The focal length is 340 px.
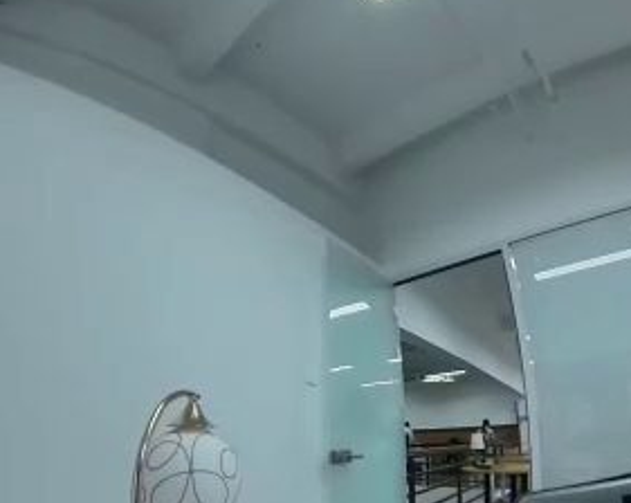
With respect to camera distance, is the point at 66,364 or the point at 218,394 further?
the point at 218,394

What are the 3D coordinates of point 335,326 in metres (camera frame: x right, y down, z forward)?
(0.129, 0.458, 2.071)

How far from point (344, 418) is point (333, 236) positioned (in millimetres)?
1241

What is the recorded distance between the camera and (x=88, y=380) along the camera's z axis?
942mm

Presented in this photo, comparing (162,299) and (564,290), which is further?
(564,290)

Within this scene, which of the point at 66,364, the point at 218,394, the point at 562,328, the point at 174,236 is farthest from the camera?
the point at 562,328

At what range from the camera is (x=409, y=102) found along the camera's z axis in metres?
2.797

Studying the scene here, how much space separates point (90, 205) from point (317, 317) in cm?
131.1

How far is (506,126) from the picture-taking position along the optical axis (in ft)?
8.668

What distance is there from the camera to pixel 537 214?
87.33 inches

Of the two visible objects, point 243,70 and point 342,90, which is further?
point 342,90

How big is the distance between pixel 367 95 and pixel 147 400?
8.774ft

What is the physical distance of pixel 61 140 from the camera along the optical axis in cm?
124.4

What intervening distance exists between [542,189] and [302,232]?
5.581 feet

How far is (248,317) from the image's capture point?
1583 millimetres

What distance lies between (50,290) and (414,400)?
2900 millimetres

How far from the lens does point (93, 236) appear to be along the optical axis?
3.875 ft

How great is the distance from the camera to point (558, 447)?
151.1 cm

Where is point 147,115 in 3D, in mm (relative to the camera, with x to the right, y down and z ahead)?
(-908, -805, 1824)

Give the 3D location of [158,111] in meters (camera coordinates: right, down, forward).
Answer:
(-0.875, -0.853, 1.898)

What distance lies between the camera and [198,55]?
2074mm

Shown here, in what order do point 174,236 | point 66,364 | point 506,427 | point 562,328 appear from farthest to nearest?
point 506,427
point 562,328
point 174,236
point 66,364

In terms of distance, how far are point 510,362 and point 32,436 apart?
9.177 feet
